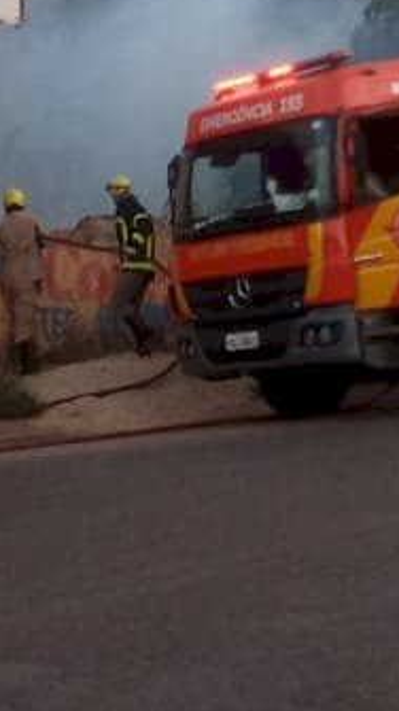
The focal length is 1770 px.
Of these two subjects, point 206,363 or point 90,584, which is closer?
point 90,584

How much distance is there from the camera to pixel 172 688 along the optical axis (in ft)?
16.1

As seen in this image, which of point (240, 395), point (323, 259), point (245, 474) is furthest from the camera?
point (240, 395)

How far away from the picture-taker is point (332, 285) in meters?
13.3

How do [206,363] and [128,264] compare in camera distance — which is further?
[128,264]

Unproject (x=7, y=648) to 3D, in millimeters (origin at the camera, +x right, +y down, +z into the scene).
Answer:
(-594, 906, 5601)

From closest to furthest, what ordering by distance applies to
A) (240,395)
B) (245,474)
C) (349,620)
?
1. (349,620)
2. (245,474)
3. (240,395)

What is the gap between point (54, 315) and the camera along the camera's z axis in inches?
747

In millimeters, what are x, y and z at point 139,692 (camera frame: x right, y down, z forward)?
(-163, 912, 4890)

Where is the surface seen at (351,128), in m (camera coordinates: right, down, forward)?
(1.15, -1.72, 13.33)

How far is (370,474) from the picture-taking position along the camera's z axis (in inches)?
385

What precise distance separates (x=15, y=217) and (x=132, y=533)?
31.3 feet

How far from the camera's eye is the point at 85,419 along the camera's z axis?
49.8ft

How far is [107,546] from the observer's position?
763 centimetres

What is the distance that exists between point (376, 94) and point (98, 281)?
6.33 meters

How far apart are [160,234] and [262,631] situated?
14377mm

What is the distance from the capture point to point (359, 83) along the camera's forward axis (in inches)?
531

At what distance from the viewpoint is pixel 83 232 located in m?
19.4

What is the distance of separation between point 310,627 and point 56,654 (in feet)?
2.63

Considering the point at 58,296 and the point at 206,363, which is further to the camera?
the point at 58,296

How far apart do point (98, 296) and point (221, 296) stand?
5.22 metres

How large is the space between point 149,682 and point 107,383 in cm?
1146

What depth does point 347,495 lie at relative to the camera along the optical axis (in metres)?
8.88
